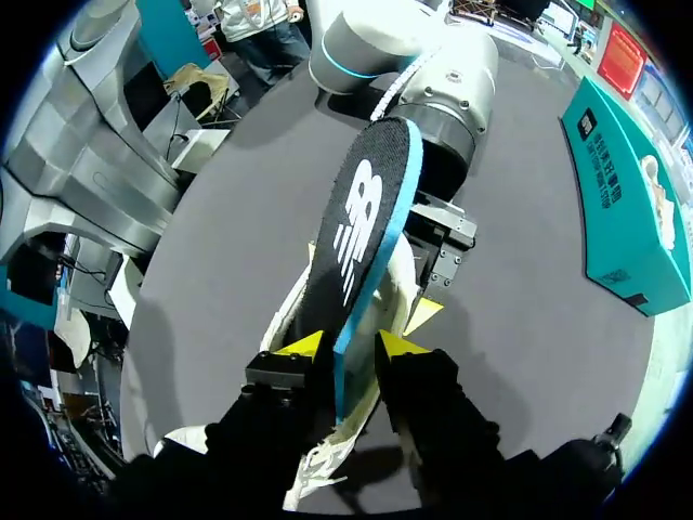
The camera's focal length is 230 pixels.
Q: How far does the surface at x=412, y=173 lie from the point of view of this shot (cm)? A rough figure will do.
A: 7 centimeters.
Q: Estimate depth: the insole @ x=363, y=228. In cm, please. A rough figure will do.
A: 9 centimeters.
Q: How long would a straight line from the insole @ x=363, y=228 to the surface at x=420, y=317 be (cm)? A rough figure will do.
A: 12 centimeters.
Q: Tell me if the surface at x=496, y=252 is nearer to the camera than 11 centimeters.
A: No.
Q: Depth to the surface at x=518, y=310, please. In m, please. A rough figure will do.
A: 0.19 meters.
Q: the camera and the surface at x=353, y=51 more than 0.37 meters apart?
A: No.
